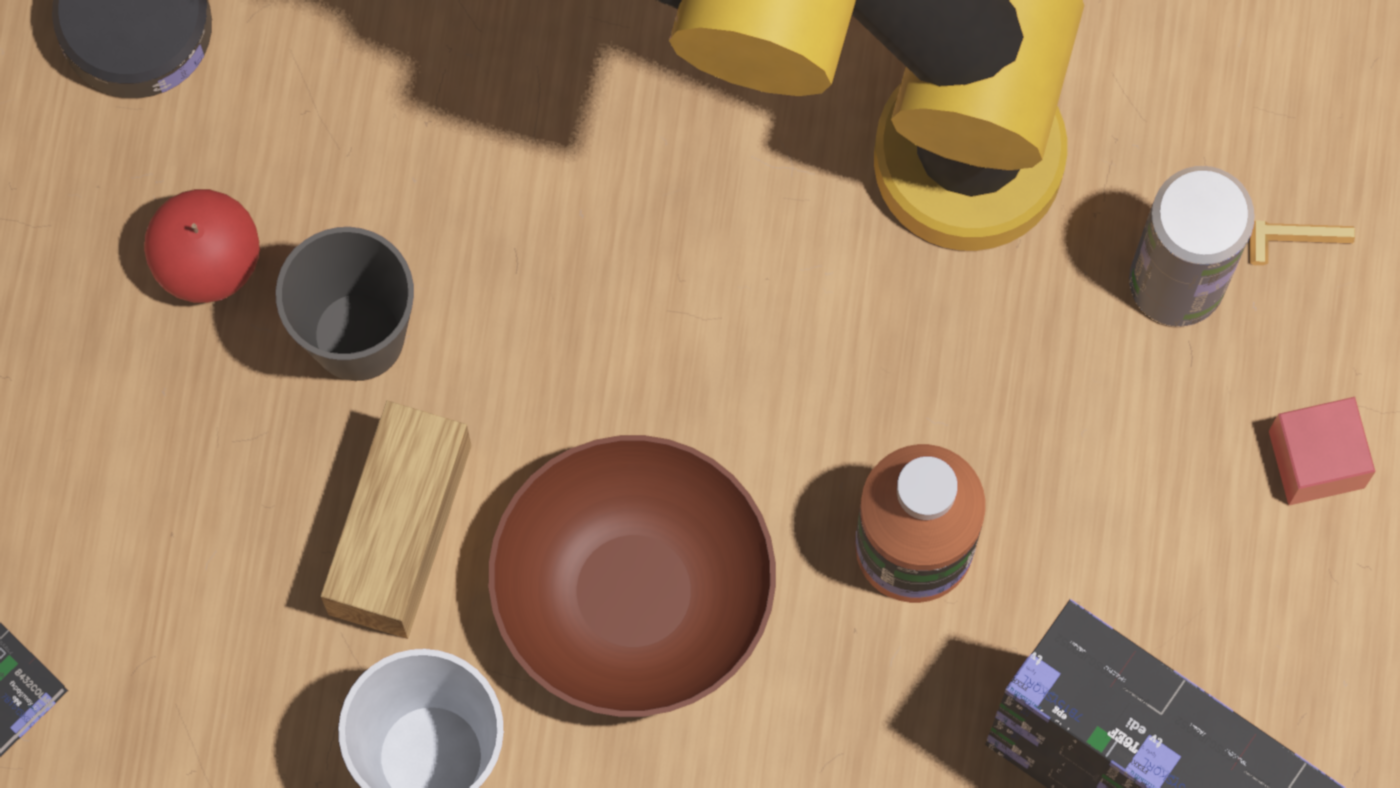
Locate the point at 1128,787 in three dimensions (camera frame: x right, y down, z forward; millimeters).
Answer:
(214, 197, 2182)

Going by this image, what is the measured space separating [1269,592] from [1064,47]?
1.090ft

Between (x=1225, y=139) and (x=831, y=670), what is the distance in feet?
1.212

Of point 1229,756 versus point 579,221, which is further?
point 579,221

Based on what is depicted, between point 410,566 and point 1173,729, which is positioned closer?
point 1173,729

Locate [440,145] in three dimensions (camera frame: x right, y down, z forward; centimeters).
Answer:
(-14.3, -13.7, 240.8)

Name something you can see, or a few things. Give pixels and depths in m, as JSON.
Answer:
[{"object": "cup", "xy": [347, 301], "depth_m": 2.382}, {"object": "block", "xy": [397, 519], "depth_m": 2.304}]

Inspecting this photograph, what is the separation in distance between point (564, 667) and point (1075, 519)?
0.288 meters

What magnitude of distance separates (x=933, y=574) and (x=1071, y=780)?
128 mm

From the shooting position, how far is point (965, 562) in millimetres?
2294

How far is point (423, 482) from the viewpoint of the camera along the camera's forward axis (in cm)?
230.9

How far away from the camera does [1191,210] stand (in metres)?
2.259

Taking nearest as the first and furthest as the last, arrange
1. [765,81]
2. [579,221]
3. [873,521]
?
[765,81]
[873,521]
[579,221]

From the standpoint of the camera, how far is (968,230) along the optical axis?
2360 millimetres

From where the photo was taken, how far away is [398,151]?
2.407 m

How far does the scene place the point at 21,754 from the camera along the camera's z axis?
232.6cm

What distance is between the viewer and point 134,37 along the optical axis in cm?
238.6

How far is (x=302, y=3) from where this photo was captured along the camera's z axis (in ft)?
7.966
